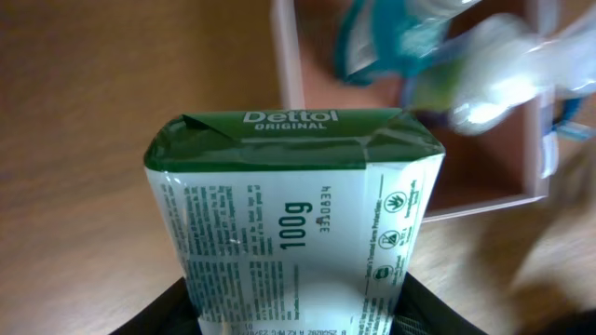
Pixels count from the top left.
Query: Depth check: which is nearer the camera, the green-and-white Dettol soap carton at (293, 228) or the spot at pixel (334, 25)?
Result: The green-and-white Dettol soap carton at (293, 228) sits closer.
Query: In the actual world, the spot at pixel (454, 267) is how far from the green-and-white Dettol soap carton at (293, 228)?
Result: I get 0.354m.
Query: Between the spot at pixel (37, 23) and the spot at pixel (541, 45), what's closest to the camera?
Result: Pretty sure it's the spot at pixel (541, 45).
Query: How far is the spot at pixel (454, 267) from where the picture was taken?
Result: Its depth is about 0.347m.
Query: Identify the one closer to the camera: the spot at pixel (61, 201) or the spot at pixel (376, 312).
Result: The closer one is the spot at pixel (376, 312).
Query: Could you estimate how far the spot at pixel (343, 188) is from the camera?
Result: About 0.056m.
